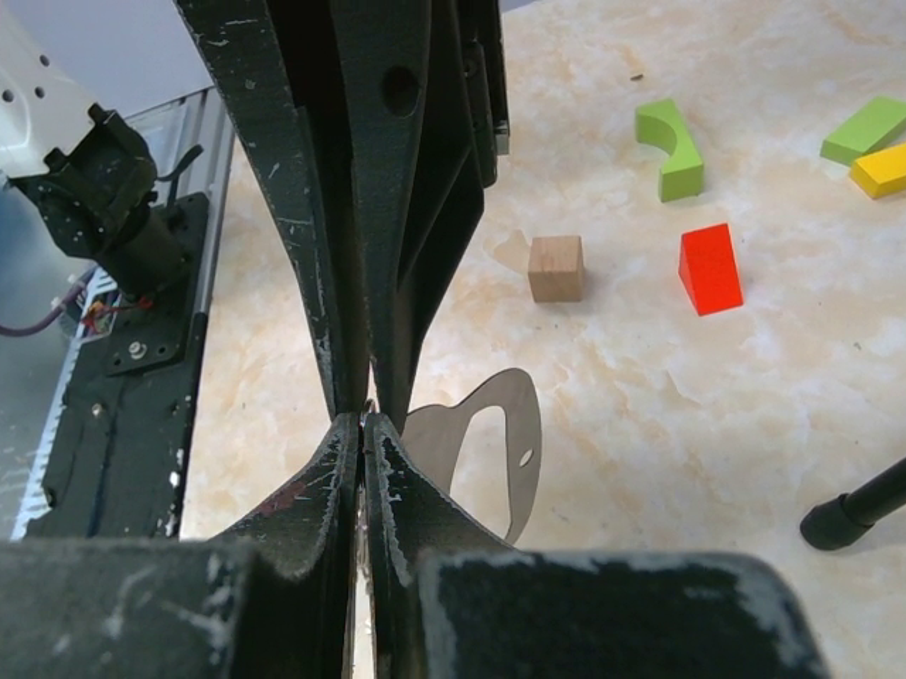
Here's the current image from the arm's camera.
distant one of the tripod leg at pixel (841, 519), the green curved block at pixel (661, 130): the green curved block
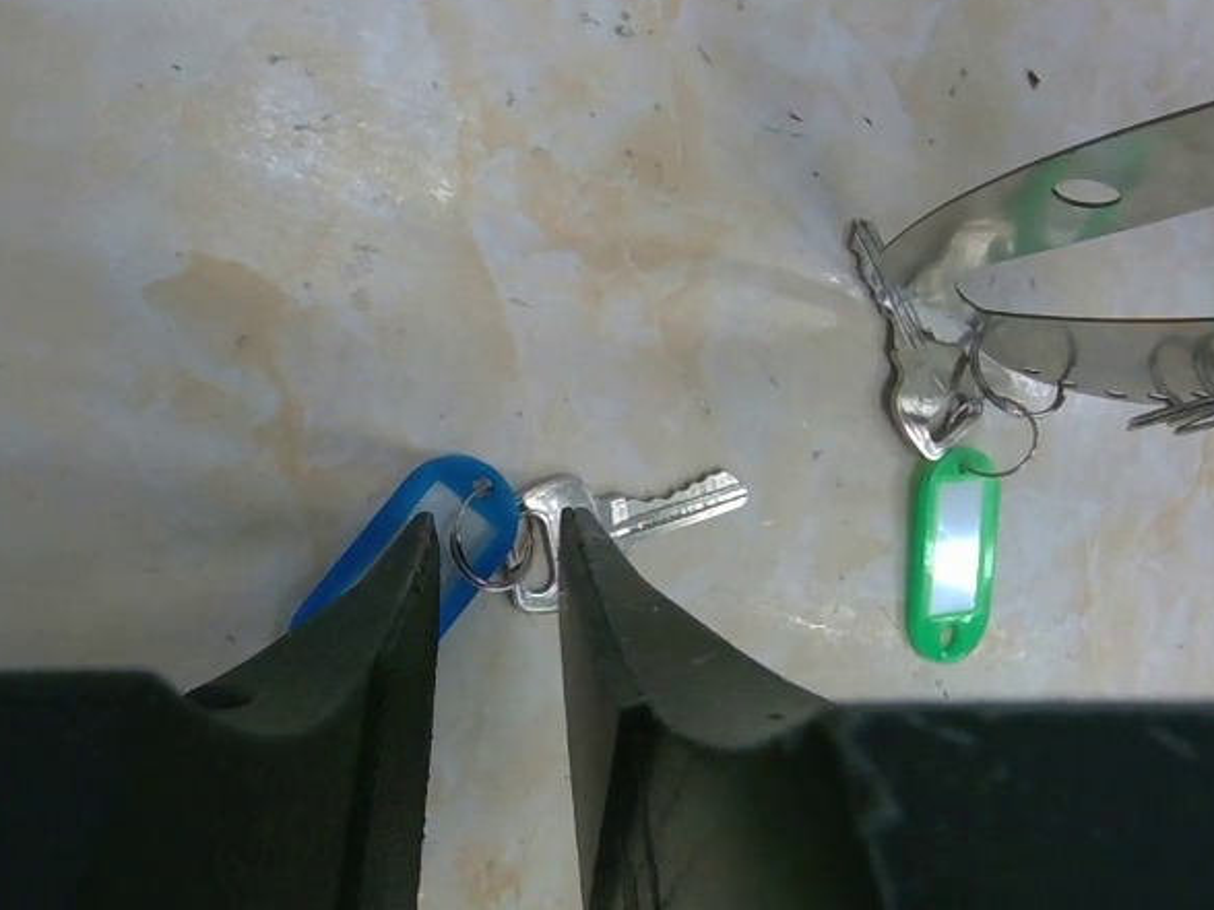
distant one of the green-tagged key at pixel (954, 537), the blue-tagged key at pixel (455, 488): the green-tagged key
